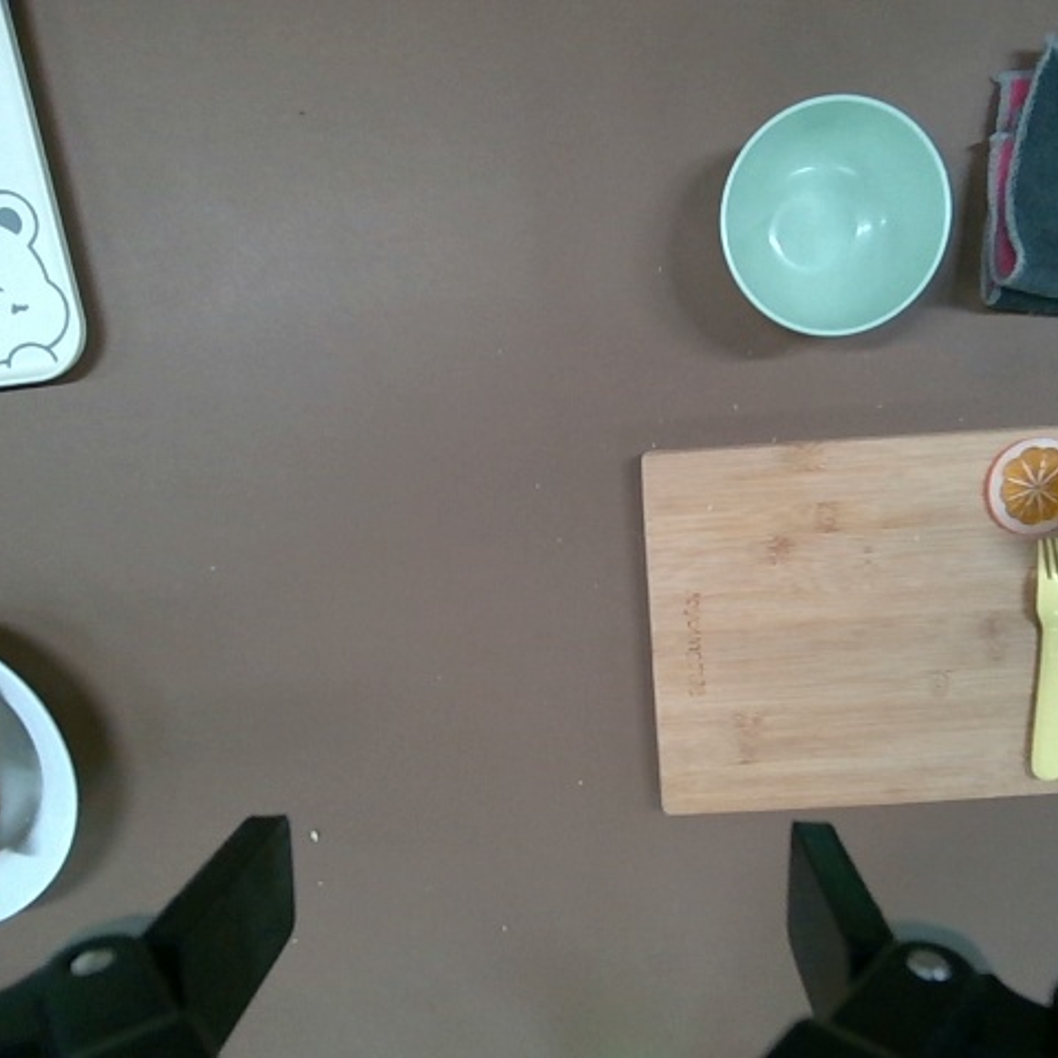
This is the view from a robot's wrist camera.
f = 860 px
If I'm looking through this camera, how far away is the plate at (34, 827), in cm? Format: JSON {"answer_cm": 56.0}
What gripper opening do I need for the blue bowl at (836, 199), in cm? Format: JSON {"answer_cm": 11.8}
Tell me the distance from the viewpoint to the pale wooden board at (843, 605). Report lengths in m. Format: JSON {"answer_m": 0.522}
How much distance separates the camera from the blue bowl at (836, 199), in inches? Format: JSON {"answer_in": 18.6}
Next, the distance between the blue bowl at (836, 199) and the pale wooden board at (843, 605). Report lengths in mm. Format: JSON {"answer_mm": 236}
